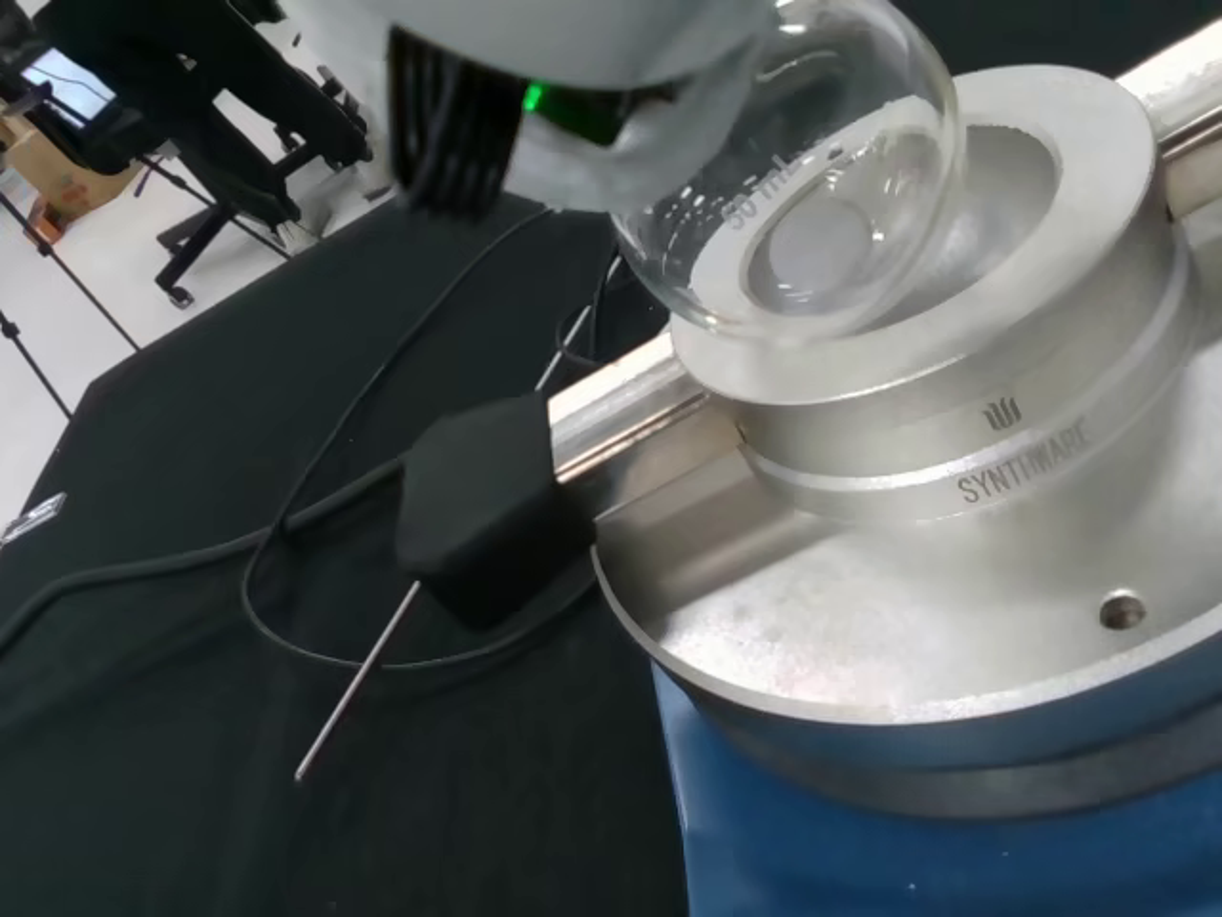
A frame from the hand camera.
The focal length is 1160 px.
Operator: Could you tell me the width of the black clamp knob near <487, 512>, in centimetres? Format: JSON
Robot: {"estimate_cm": 3.1}
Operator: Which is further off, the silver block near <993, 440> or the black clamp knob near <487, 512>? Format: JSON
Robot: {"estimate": "black clamp knob"}
